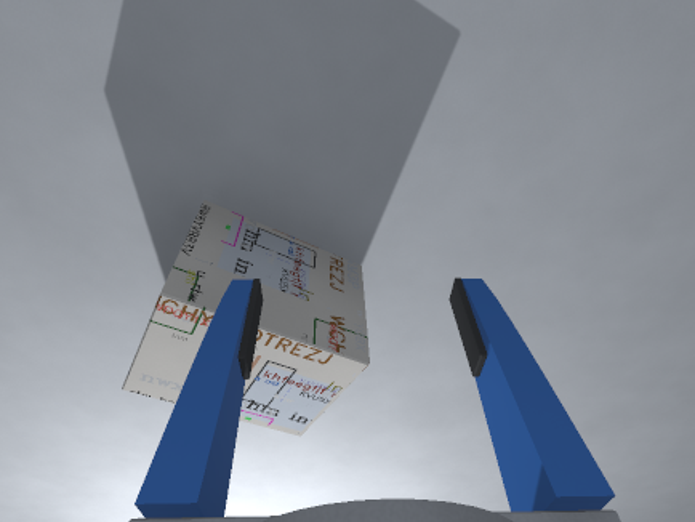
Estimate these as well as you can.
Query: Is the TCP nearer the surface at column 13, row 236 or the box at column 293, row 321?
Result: The box at column 293, row 321
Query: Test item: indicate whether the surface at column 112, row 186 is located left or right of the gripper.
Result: Left
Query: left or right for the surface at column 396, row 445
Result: Right
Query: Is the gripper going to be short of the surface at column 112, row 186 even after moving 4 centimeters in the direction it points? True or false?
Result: True
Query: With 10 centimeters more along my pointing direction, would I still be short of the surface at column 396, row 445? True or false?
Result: False
